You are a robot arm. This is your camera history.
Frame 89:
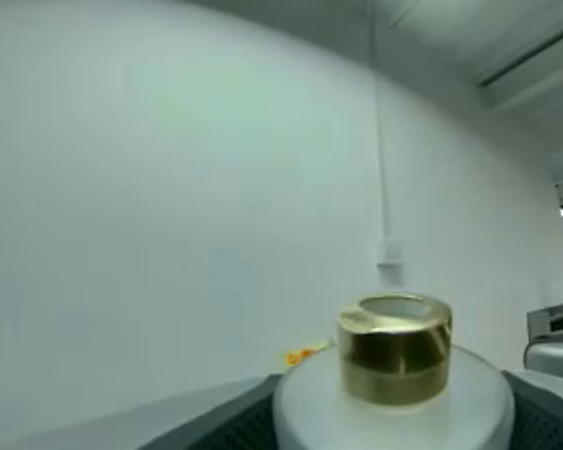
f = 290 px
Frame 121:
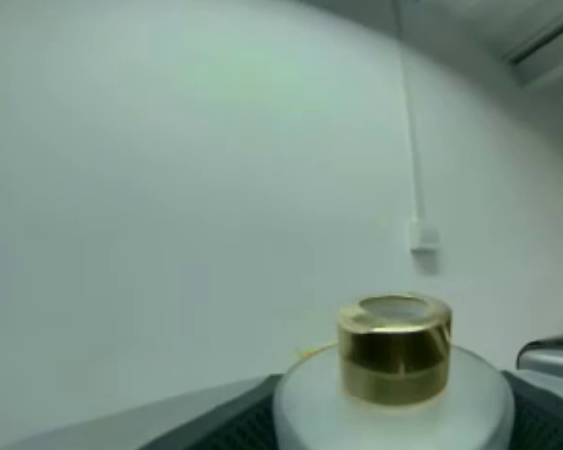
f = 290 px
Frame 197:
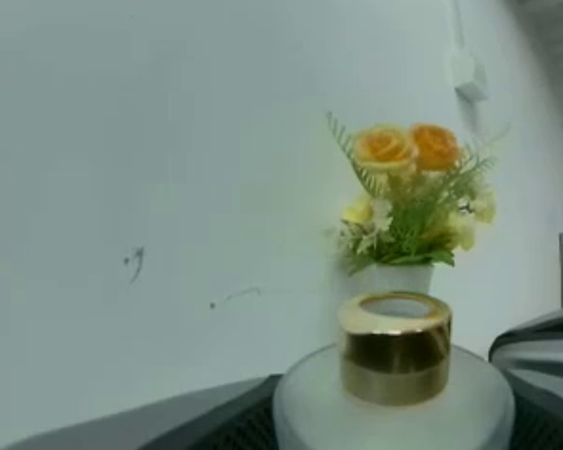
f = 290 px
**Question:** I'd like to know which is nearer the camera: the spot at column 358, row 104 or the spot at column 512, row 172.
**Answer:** That would be the spot at column 358, row 104.

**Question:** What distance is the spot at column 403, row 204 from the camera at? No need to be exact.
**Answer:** Roughly 20 cm from the viewpoint.

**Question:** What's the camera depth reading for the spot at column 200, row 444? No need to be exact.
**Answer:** Estimated at 7 cm.

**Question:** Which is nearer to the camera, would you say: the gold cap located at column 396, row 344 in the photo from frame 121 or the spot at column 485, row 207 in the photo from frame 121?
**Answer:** I'd say the gold cap located at column 396, row 344 in the photo from frame 121.

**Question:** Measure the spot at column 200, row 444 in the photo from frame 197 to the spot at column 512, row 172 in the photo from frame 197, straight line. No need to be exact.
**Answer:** The distance is about 86 cm.

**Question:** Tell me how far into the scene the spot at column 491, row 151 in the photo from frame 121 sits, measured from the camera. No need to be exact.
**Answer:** Roughly 102 cm from the viewpoint.

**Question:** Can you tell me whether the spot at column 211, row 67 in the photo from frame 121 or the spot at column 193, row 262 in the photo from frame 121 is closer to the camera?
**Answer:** The spot at column 193, row 262 in the photo from frame 121 is closest.

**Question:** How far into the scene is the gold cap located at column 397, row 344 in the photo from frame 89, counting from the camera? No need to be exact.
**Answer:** I'd estimate 5 cm.

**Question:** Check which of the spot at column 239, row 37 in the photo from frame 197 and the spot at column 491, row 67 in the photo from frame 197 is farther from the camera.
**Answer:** I think the spot at column 491, row 67 in the photo from frame 197.

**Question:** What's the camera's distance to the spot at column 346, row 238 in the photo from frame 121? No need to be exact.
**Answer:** 75 cm or so.

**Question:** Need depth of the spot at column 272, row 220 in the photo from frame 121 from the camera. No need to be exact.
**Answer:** Roughly 72 cm.

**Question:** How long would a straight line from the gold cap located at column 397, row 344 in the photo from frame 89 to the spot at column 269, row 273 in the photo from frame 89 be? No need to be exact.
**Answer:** I'd say 78 cm.

